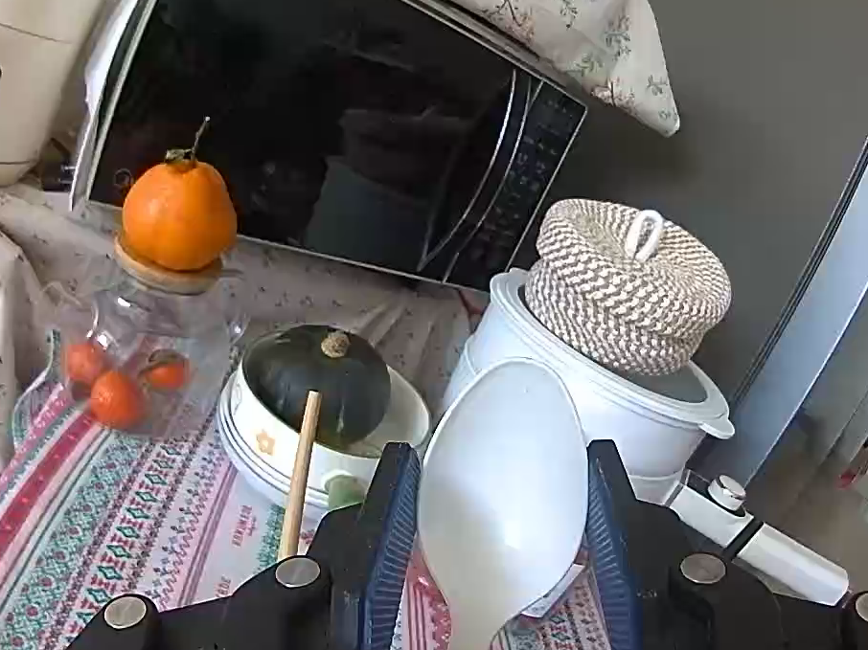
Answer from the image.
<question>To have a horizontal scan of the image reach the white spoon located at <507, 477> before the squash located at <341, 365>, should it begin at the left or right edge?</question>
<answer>Right</answer>
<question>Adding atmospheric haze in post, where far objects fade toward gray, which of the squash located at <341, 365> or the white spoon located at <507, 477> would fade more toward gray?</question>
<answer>The squash</answer>
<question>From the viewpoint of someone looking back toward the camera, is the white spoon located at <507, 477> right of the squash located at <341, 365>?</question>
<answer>No</answer>
